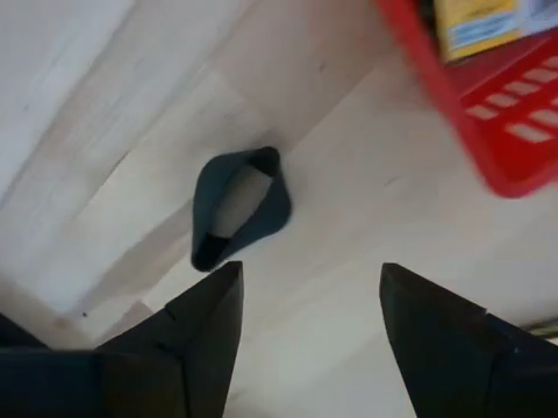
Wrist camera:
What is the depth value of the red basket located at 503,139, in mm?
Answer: around 101mm
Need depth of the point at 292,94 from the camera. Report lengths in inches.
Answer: around 5.8in
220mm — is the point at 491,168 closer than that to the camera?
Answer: yes
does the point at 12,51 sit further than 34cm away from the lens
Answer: no
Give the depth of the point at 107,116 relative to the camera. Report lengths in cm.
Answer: around 15.1cm
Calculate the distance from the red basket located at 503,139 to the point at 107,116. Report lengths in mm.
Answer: around 140mm
